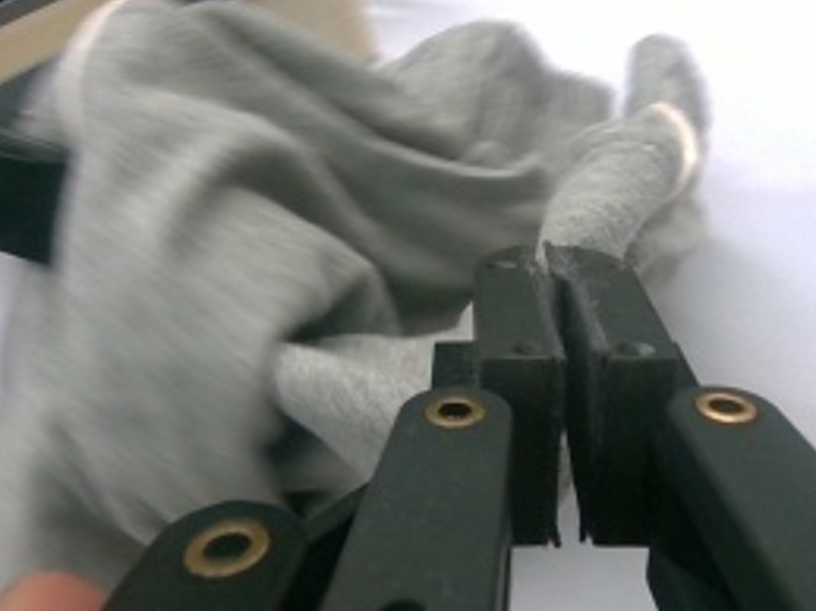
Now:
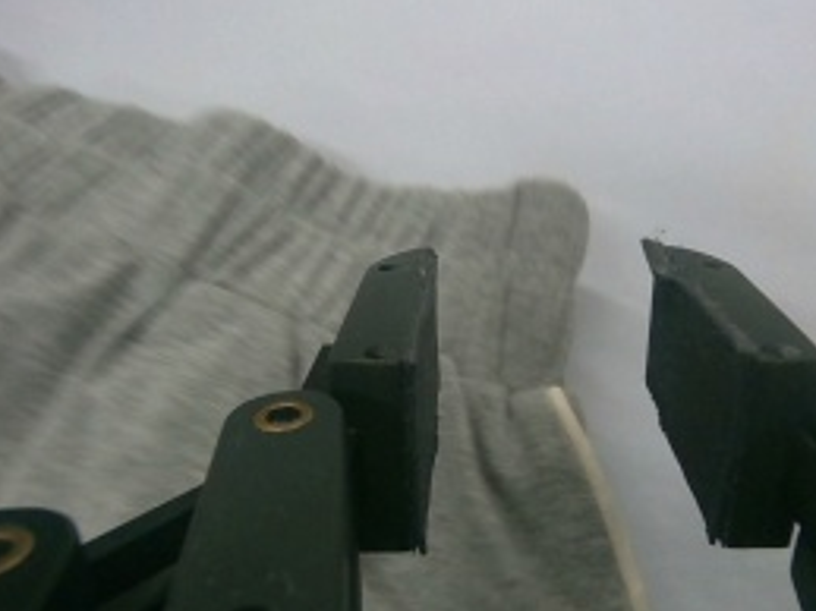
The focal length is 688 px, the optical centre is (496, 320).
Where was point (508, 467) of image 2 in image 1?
out of view
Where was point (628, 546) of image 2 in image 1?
out of view
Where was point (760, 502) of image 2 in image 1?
on the gripper
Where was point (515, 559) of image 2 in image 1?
out of view
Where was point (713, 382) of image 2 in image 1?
on the gripper
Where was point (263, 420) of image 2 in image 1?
on the gripper
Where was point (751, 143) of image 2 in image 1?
out of view
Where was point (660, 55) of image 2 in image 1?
out of view
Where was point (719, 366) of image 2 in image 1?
on the gripper
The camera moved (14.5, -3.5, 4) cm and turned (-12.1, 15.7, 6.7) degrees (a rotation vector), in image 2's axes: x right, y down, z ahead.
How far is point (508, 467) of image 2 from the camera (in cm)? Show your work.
Match in image 1: out of view, so can't triangulate
Depth by eye ≈ 13.1 cm
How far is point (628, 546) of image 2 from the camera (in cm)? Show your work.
Match in image 1: out of view, so can't triangulate
Depth by eye ≈ 11.8 cm
